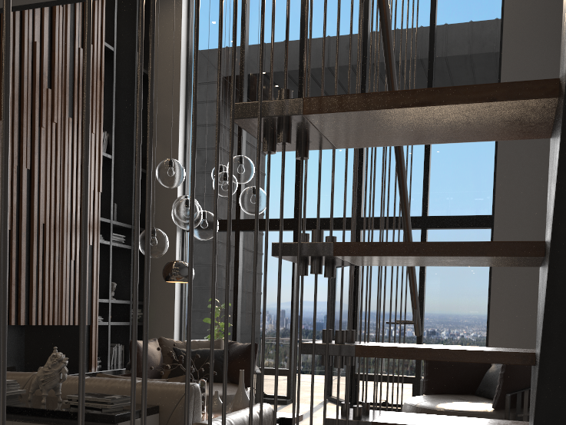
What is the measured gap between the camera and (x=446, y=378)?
6.95m

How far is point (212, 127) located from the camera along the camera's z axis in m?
9.98

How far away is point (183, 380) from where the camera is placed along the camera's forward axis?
3.57 m

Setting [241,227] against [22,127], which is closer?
[22,127]

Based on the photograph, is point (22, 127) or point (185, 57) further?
point (185, 57)

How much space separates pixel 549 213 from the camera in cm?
118

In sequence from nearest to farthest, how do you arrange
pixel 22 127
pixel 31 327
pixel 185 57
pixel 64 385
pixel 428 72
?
pixel 64 385, pixel 22 127, pixel 31 327, pixel 428 72, pixel 185 57

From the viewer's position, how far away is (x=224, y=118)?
32.6ft

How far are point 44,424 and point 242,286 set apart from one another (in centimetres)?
643

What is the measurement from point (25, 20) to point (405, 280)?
5.20 m

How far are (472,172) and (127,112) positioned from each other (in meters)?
4.64

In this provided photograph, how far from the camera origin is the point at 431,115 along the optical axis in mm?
1206

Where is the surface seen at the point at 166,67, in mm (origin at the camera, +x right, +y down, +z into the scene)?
(-1636, -1984, 10051)

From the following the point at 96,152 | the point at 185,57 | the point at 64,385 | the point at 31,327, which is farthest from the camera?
the point at 185,57

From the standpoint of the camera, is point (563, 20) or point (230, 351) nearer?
point (563, 20)

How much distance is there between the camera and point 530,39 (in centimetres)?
847

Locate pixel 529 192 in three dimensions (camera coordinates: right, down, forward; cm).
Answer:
(293, -23, 817)

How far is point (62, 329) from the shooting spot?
25.5 ft

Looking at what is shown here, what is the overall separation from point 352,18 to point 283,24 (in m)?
8.30

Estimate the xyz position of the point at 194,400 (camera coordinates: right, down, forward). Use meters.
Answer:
(-0.46, 0.96, 3.38)

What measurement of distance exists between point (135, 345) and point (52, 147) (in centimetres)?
715

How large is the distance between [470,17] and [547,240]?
8.42 meters

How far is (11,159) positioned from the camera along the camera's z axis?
22.9 feet
